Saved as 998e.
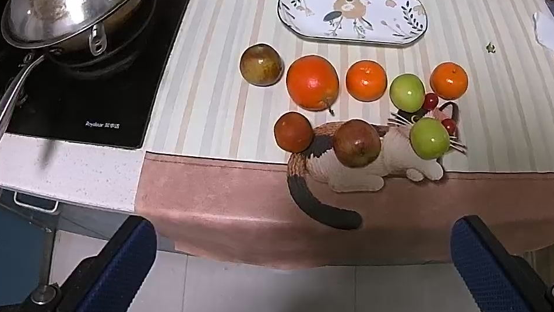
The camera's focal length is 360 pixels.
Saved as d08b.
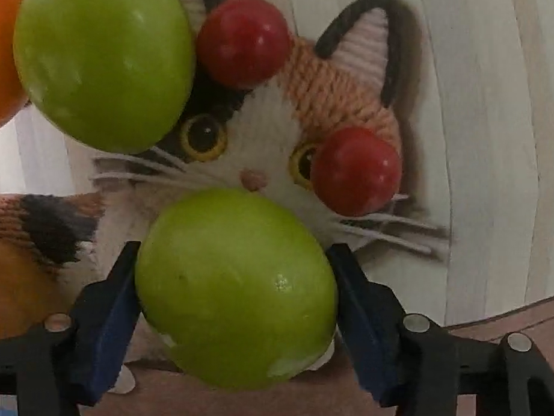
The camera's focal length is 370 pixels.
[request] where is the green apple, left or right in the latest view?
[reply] Left
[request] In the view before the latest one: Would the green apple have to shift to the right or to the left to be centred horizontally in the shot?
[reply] Left
